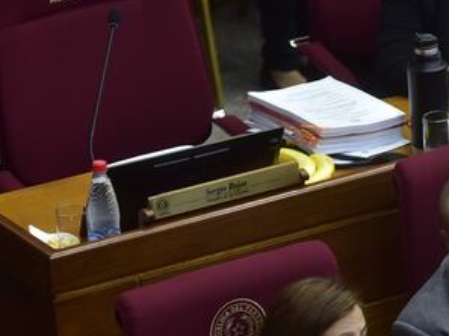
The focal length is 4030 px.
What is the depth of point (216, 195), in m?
7.559
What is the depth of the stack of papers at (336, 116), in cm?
835.9
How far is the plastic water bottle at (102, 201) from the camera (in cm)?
739.8
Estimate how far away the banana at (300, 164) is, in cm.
804.7
